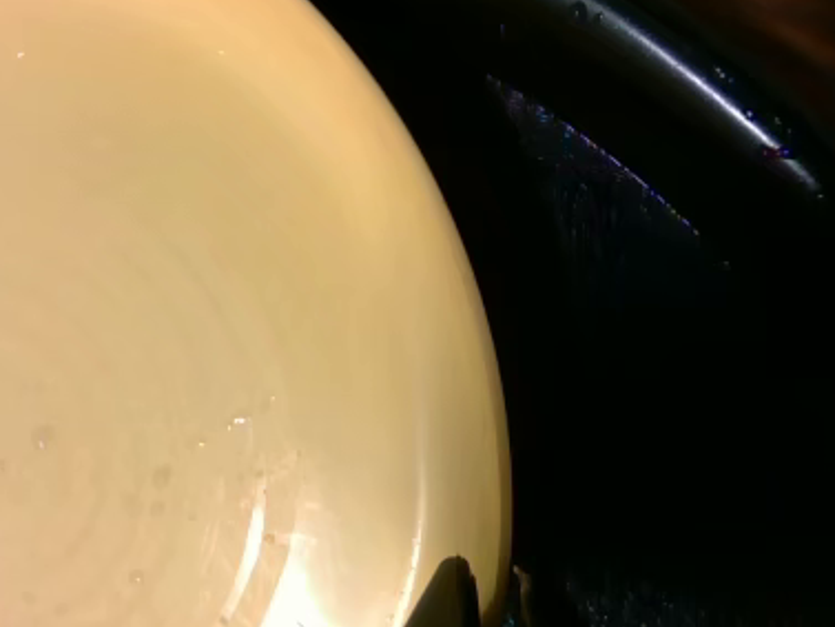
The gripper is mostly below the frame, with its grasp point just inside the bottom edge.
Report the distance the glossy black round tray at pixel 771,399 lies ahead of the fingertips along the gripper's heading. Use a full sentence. The approach depth from the fingertips to the glossy black round tray at pixel 771,399 is about 0.9 in.
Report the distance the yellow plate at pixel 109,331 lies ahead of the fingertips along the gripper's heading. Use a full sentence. The approach depth from the fingertips to the yellow plate at pixel 109,331 is about 1.4 in.
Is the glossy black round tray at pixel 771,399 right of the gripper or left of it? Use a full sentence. Relative to the gripper, the glossy black round tray at pixel 771,399 is on the right.
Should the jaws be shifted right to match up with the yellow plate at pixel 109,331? no
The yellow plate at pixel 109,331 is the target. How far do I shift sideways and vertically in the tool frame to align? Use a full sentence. The gripper should go 2.4 in to the left and 1.0 in up.
